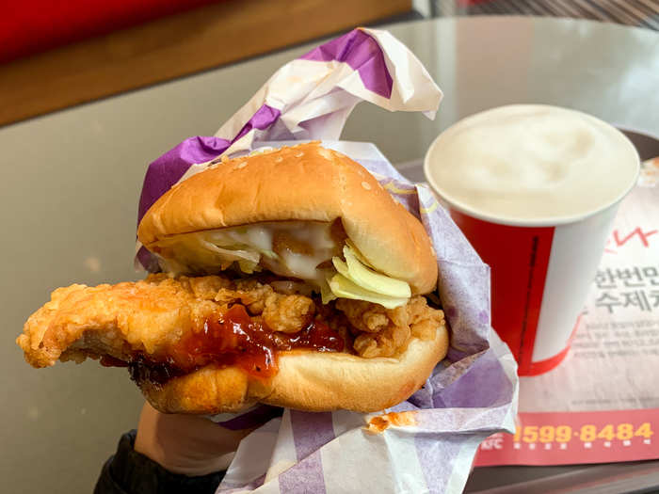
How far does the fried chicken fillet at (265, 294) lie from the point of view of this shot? About 334 millimetres.
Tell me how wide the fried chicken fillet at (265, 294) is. About 86 millimetres.
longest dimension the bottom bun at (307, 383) About 105 millimetres.
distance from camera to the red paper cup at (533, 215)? About 366 millimetres.
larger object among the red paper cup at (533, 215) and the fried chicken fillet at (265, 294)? The fried chicken fillet.
